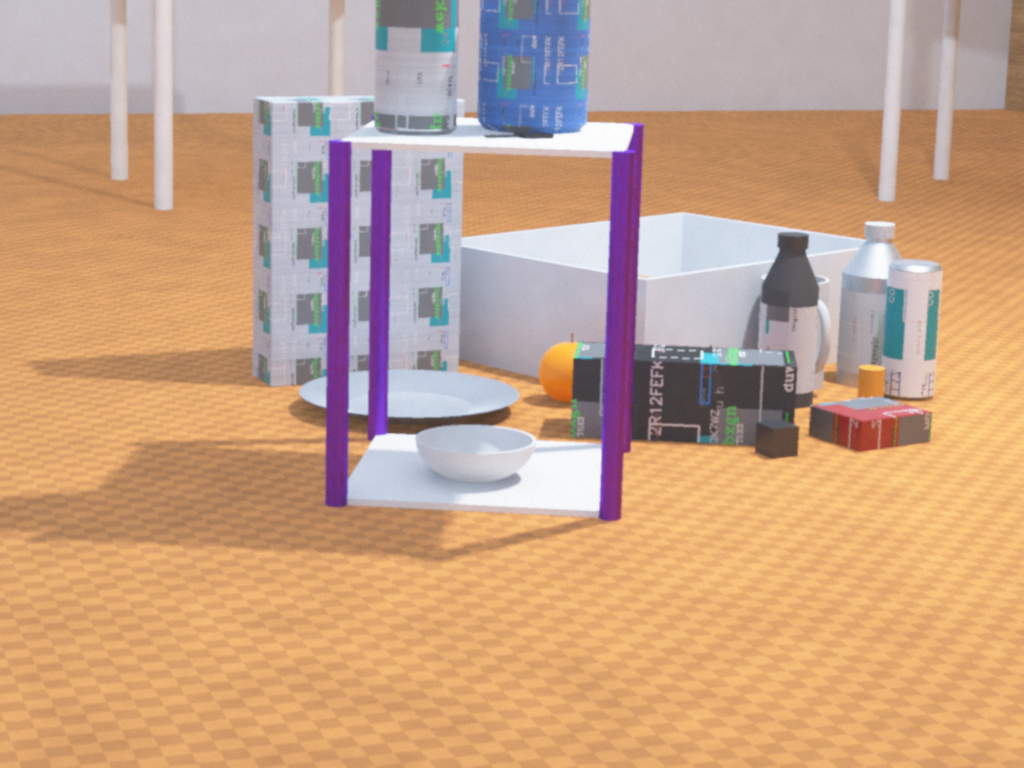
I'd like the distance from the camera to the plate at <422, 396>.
209 cm.
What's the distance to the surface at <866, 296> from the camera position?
218 cm.
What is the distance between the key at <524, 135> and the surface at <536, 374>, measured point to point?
54 cm.
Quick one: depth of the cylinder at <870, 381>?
212 cm.
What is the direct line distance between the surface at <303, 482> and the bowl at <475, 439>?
15 cm.
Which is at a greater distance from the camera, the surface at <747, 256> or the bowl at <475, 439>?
The surface at <747, 256>.
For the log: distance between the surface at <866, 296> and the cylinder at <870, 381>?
10 cm.
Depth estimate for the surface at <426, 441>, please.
181 cm.
